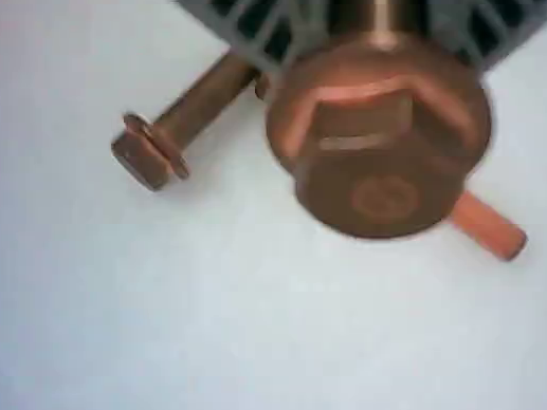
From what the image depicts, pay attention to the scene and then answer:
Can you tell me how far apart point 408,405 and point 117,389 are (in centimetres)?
17.6

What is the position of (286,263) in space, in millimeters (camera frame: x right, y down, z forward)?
(7, 34, 280)

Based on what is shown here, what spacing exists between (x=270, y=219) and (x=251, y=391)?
0.348 ft

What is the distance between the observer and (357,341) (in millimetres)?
282

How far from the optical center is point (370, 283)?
277 millimetres

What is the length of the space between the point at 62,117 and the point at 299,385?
8.34 inches

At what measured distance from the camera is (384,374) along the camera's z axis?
0.283 meters

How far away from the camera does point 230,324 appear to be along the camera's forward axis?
0.947 feet

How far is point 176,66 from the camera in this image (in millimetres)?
267

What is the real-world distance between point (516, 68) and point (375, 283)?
13.7cm

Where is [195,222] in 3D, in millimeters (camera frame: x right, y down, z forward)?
(-46, 10, 281)

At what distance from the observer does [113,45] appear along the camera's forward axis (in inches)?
10.50

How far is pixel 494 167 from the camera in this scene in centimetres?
26.1

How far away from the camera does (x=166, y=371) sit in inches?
11.64

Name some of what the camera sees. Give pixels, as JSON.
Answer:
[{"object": "bolt", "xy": [379, 148]}]
